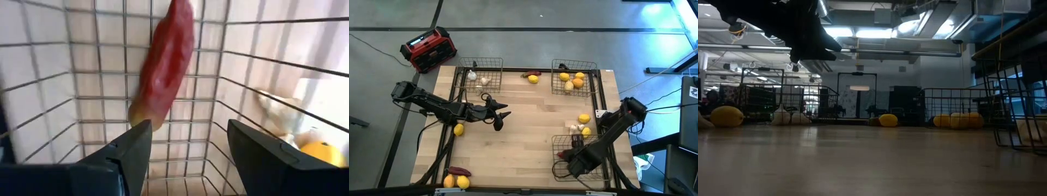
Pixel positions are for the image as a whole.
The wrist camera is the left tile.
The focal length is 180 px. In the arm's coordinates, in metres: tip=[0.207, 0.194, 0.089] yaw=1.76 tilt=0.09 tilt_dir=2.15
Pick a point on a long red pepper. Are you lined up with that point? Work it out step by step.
Long red pepper: at (166, 61)
Going straight down, the gripper lands at: (177, 88)
Offset right in the image ≈ -0.012 m
Offset up in the image ≈ 0.034 m
Image right, in the arm's axes = (cos(yaw), sin(yaw)) = (cos(1.76), sin(1.76)) = (-0.188, 0.982)
Image up, in the arm's axes = (-sin(yaw), cos(yaw)) = (-0.982, -0.188)
Move = offset right × image right + offset up × image up = -0.012 × (-0.188, 0.982) + 0.034 × (-0.982, -0.188) = (-0.031, -0.018) m
New position = tip + move = (0.207, 0.194) + (-0.031, -0.018) = (0.176, 0.176) m
Length of the move = √((-0.031)² + (-0.018)²) = 0.036 m
Lined up (within 0.02 m)? 0.036 ≥ 0.02, so no
